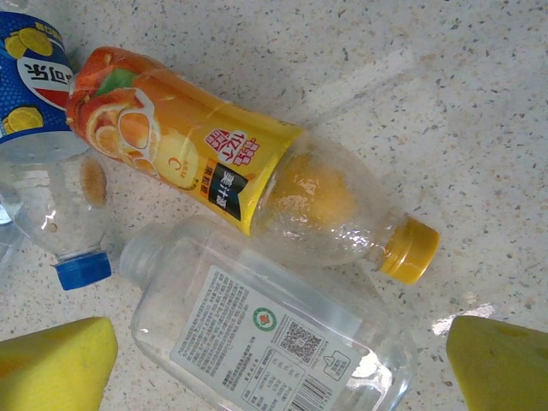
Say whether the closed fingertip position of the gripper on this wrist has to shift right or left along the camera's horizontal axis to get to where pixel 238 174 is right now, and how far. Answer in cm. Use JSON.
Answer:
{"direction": "left", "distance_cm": 1.8}

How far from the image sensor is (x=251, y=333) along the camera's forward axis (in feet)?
0.548

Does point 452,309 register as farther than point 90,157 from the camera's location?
No

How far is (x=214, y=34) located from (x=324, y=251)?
0.522 feet

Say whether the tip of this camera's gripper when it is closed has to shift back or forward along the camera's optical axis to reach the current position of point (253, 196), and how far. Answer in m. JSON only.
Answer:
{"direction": "forward", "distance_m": 0.058}

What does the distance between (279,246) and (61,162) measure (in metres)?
0.157

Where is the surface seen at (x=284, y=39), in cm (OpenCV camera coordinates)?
(0.6, -10.4, 20.5)

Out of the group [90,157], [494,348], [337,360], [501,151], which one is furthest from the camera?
[90,157]

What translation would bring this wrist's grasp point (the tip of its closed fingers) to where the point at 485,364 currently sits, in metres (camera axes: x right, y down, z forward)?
(0.048, 0.002, -0.015)

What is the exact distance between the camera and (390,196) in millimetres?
194

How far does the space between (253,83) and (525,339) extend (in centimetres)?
18.9

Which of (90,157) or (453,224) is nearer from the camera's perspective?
(453,224)

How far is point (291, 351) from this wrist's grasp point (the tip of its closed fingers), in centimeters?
7.7

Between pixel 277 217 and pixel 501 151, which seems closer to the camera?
pixel 277 217

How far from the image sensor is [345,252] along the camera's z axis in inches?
6.17

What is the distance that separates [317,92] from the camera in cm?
20.1

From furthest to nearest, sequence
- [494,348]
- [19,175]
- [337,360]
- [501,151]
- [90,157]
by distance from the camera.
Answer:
[90,157] > [19,175] > [501,151] > [337,360] > [494,348]

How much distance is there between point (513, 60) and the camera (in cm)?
17.2

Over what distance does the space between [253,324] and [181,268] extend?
0.047 meters

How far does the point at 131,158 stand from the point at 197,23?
0.107 meters

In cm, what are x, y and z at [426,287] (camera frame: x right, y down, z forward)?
(8.7, 4.5, 19.1)

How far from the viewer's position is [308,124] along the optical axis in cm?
20.4

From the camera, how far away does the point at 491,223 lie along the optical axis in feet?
0.589

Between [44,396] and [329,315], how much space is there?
11.7cm

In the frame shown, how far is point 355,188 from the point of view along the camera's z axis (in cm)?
15.3

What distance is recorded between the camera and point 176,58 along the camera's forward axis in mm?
225

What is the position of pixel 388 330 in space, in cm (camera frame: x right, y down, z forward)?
(5.4, 5.8, 15.9)
